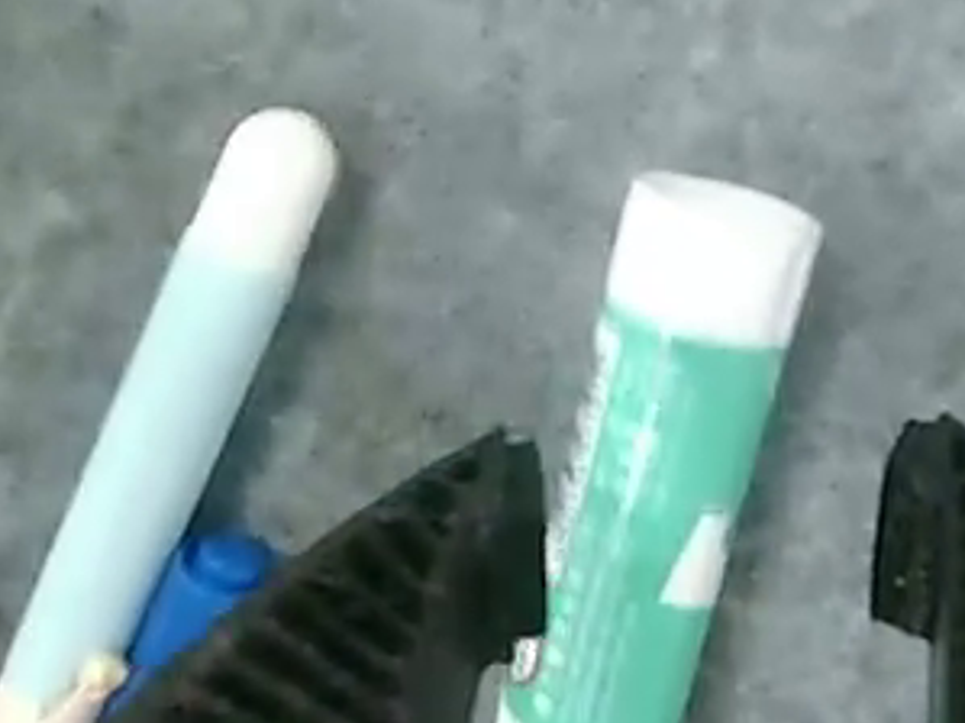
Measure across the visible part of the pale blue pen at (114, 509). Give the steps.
Physical size ≈ 1.1 cm
Opposite edges: (76, 493), (180, 537)
Apparent size = √((180 - 76)² + (537 - 493)²) = 113 px
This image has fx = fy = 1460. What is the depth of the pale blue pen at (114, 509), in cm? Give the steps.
Depth = focal length × physical size / apparent size = 1460 × 1.1 / 113 = 14.2 cm
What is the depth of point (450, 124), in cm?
15.1
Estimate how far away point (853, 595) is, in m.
0.165
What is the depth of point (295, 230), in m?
0.146
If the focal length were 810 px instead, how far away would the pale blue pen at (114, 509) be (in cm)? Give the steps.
Depth = focal length × physical size / apparent size = 810 × 1.1 / 113 = 7.9 cm
